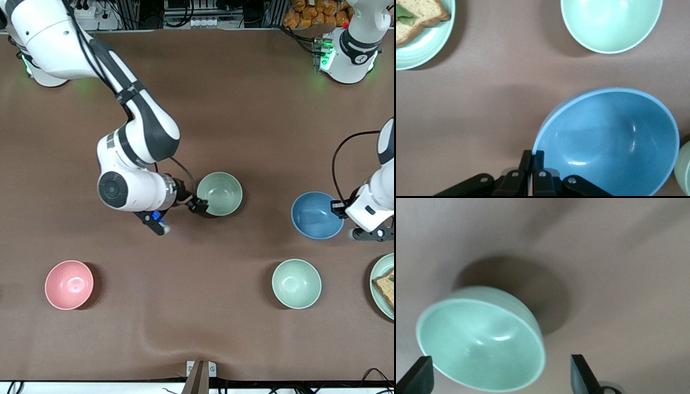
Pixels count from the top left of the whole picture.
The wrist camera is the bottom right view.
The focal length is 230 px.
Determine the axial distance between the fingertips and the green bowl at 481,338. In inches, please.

4

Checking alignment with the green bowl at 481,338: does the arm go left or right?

left

